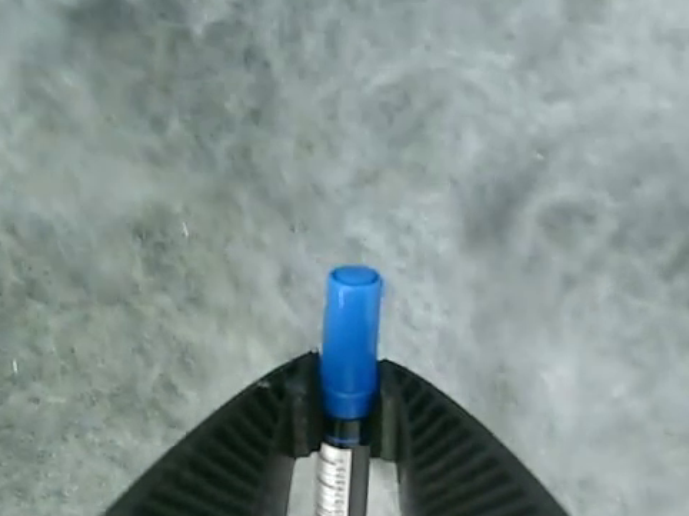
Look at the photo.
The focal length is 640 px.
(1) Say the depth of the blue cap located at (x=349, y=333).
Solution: It's 4.9 in away.
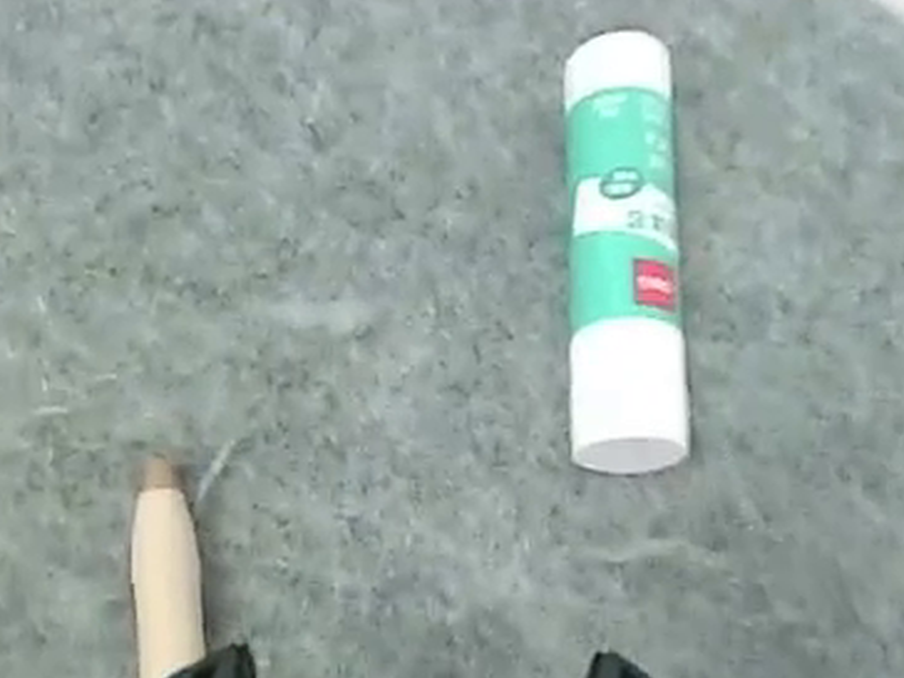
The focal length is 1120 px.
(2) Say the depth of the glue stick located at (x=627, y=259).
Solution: It's 8.0 in away.
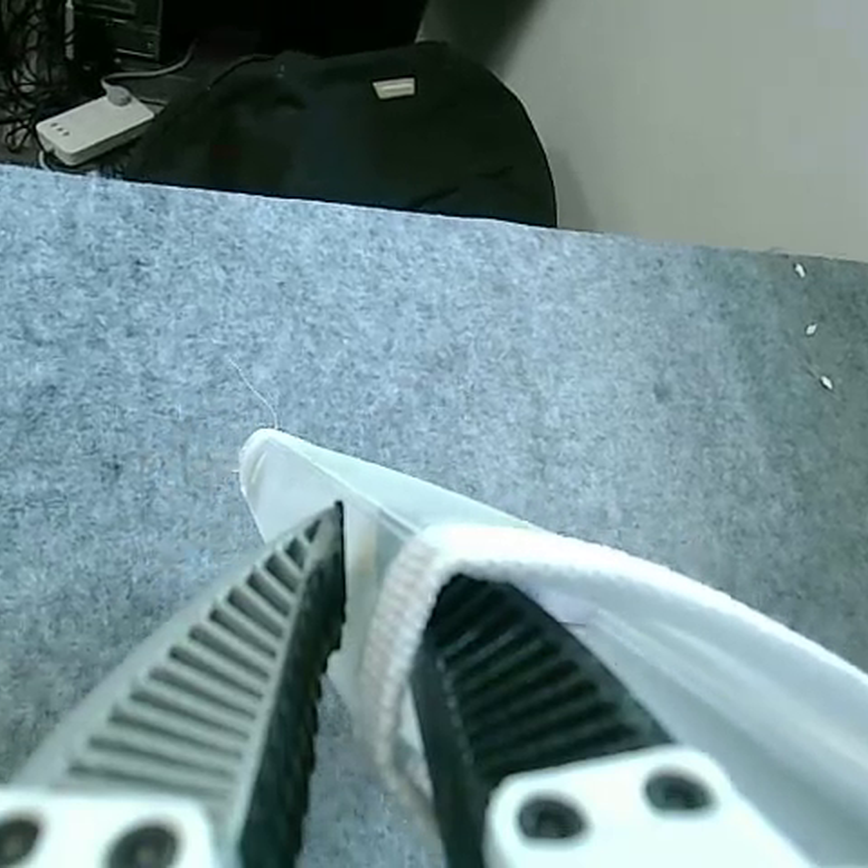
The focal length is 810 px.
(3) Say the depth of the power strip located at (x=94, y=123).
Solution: It's 57.4 in away.
